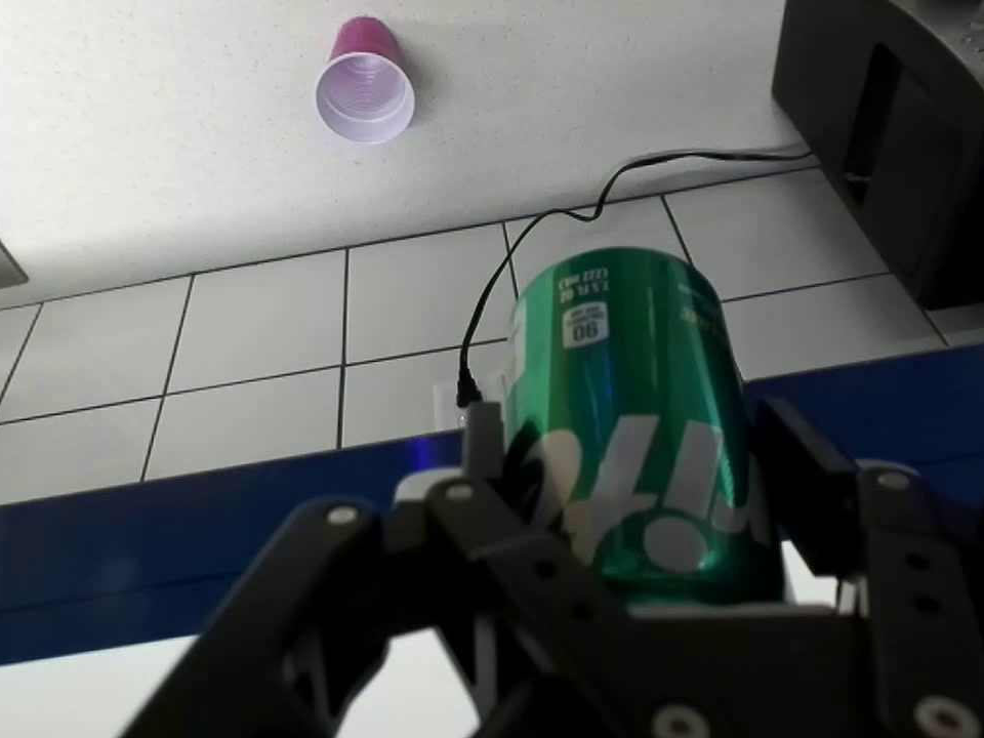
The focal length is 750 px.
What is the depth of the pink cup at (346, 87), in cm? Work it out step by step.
Actual size ≈ 8.9 cm
Edges: (316, 99), (401, 67)
Size in the image = √((401 - 316)² + (99 - 67)²) = 91 px
Distance = focal length · actual size / size in the image = 750 · 8.9 / 91 = 73.4 cm
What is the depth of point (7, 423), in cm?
84.6
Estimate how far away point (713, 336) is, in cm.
16.3
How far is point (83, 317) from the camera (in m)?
0.95
